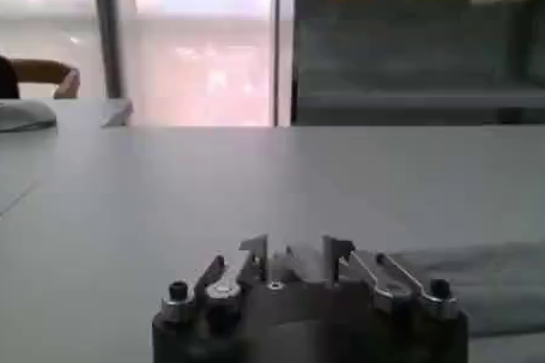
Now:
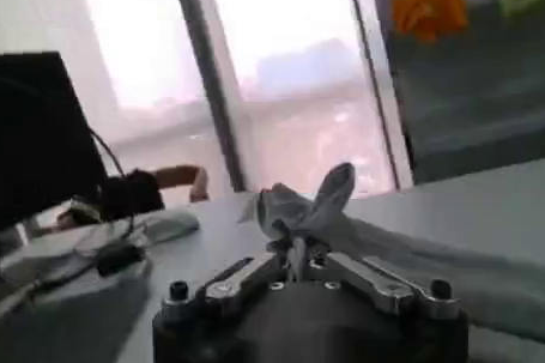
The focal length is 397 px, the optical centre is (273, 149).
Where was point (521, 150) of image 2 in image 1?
[386, 123]
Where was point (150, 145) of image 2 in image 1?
[14, 29]
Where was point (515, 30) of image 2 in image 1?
[410, 13]
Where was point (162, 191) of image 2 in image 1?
[21, 84]
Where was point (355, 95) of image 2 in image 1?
[256, 35]
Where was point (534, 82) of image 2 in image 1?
[413, 65]
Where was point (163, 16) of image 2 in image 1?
out of view
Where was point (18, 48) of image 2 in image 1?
out of view
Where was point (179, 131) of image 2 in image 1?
[54, 22]
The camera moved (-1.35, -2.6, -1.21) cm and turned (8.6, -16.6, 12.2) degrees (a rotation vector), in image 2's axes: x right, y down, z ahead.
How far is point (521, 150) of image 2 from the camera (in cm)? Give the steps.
Same point in image 1: (386, 123)
Lens distortion: small
Without the rotation = (386, 123) rotated by (-8.6, 16.6, -12.2) degrees = (521, 143)
Disparity in y = 143 − 150 = -7 px, too small to triangulate
Depth ≈ 140.9 cm
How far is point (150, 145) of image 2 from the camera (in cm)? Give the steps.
Same point in image 1: (14, 29)
Lens distortion: small
Without the rotation = (14, 29) rotated by (-8.6, 16.6, -12.2) degrees = (148, 140)
Disparity in y = 140 − 145 = -5 px, too small to triangulate
Depth ≈ 196.5 cm
